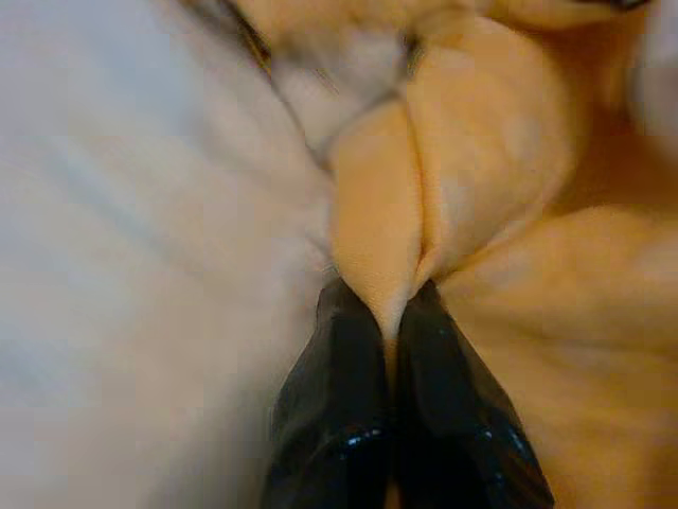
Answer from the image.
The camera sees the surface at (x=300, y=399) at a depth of 0.064 metres.
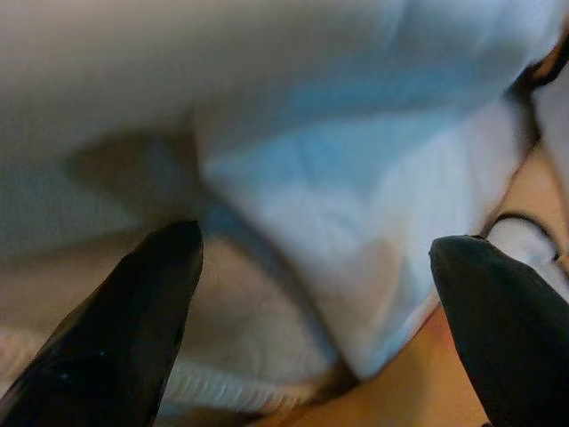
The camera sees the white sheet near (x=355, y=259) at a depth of 0.112 metres.
